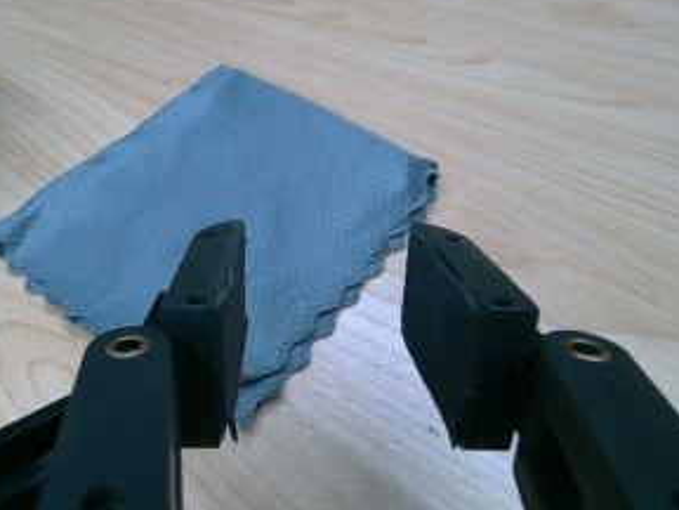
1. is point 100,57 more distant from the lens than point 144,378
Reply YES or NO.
YES
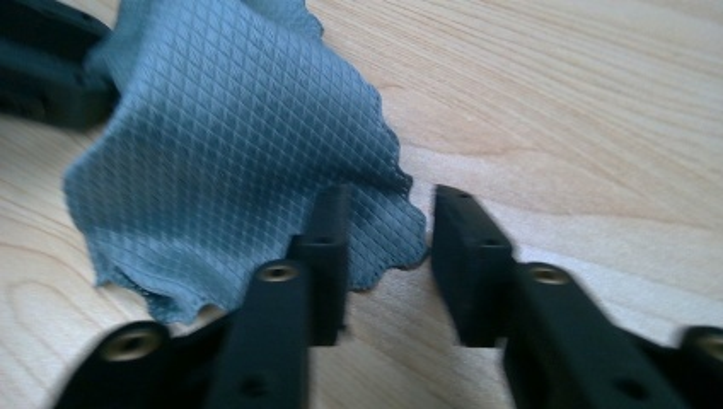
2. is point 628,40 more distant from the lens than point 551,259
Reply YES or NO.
YES
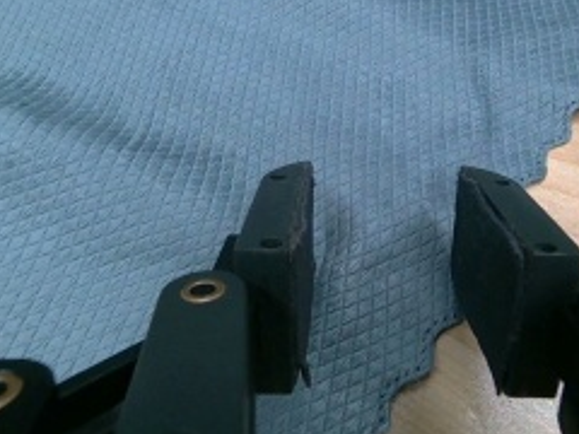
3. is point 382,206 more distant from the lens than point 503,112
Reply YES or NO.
NO
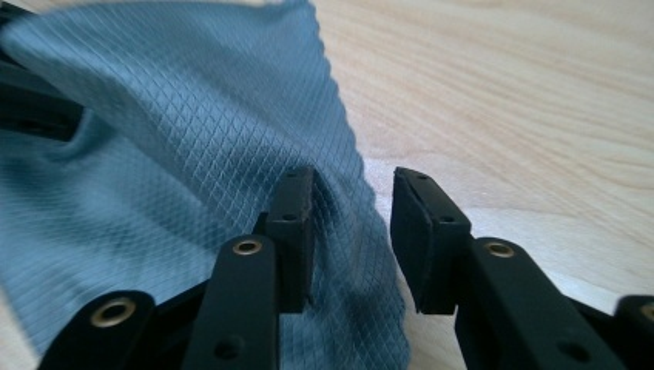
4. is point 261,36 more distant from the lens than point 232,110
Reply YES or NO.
YES
